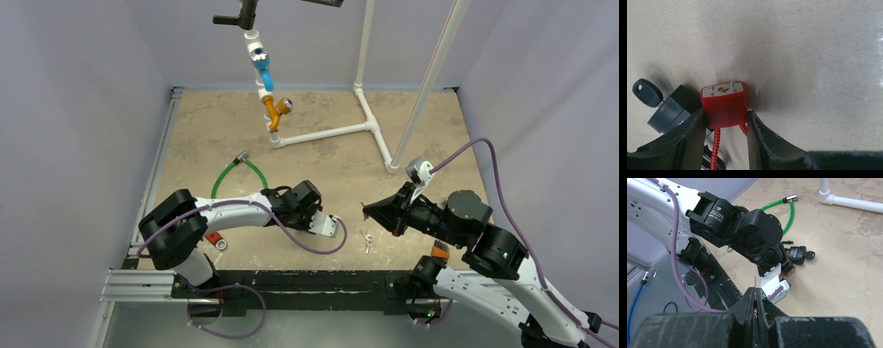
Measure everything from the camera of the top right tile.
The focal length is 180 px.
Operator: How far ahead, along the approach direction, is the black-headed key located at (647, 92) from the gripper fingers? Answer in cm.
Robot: 2.4 centimeters
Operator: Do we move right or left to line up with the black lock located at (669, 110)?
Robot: Left
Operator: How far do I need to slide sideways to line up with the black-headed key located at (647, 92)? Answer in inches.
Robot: Left: 2.9 inches
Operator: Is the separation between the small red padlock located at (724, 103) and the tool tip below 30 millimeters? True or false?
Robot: True
